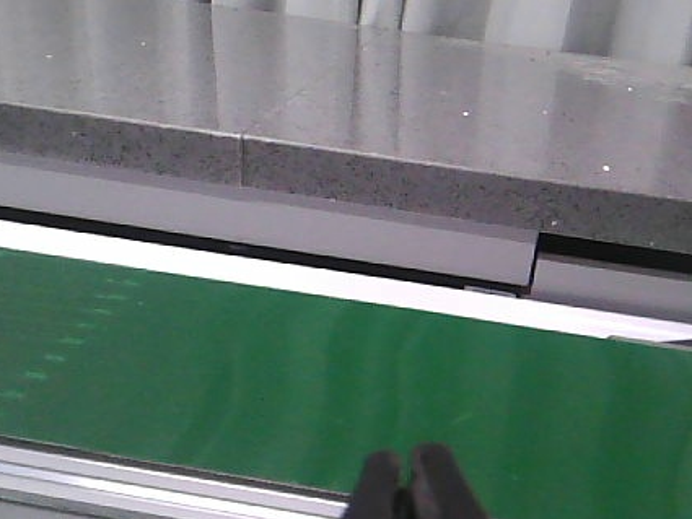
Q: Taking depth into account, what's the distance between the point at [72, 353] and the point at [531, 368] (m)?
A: Roughly 0.205 meters
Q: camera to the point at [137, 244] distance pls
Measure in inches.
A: Roughly 24.6 inches
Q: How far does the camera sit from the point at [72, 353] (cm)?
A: Roughly 35.5 centimeters
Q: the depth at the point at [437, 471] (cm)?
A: Roughly 10.2 centimeters
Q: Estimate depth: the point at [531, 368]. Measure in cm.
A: Roughly 36.8 centimeters
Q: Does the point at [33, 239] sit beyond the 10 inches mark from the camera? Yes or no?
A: Yes
